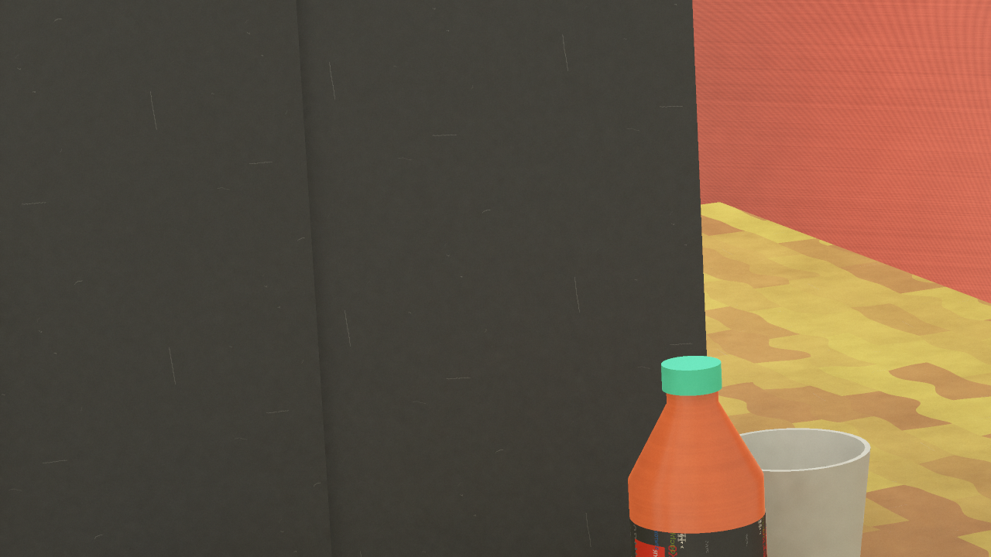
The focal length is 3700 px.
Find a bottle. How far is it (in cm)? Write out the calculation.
Pixel: (696, 474)
Opposite edges: (637, 459), (751, 455)
Apparent size = √((751 - 637)² + (459 - 455)²) = 114 px
Actual size ≈ 5.7 cm
Distance = focal length · actual size / apparent size = 3700 · 5.7 / 114 = 185.0 cm
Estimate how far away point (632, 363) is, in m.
1.991
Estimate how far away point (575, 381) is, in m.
1.980
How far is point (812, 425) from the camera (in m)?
2.464
